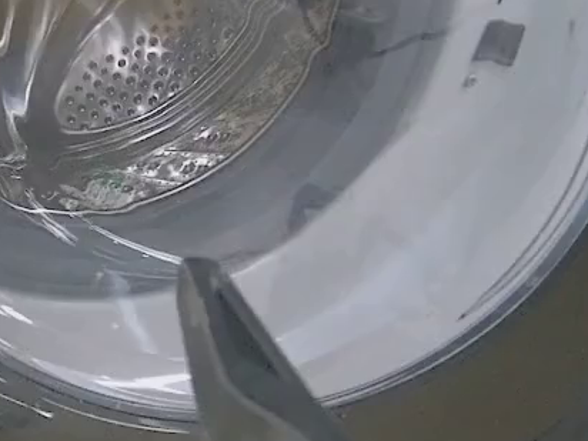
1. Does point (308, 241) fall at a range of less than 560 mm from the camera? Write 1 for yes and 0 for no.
1
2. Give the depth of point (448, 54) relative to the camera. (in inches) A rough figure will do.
Approximately 16 in.
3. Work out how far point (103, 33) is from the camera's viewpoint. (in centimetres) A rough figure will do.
The camera is 36 cm from point (103, 33).
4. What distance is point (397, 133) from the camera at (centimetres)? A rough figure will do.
Point (397, 133) sits about 42 cm away.
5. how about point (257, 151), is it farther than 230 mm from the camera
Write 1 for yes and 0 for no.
1
